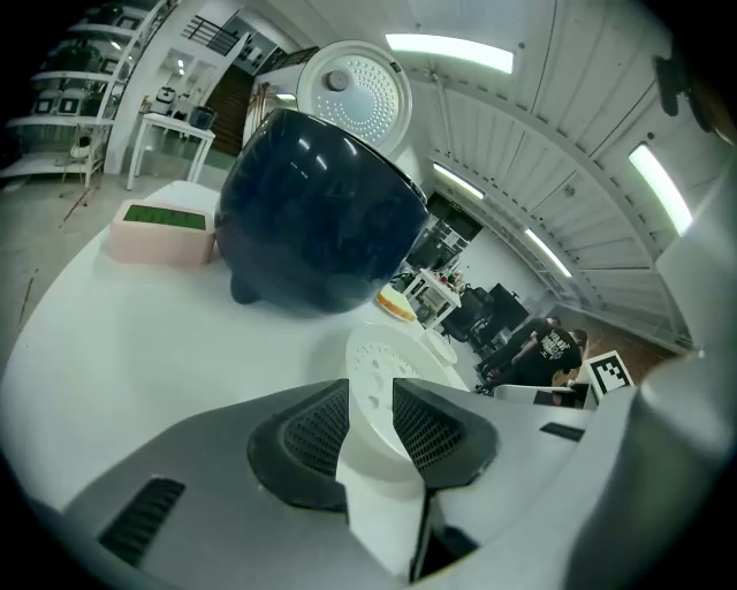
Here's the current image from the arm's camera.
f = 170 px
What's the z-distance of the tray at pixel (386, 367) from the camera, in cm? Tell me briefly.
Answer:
The distance from the camera to the tray at pixel (386, 367) is 26.4 cm.
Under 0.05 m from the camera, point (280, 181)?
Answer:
no
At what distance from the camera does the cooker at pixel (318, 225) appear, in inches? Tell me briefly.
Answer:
The cooker at pixel (318, 225) has a depth from the camera of 5.5 in.
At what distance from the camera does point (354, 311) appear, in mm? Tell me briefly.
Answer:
In camera coordinates, point (354, 311) has a depth of 343 mm.
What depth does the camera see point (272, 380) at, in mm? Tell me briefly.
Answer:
From where the picture was taken, point (272, 380) is about 149 mm away.
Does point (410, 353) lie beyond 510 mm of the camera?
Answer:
no
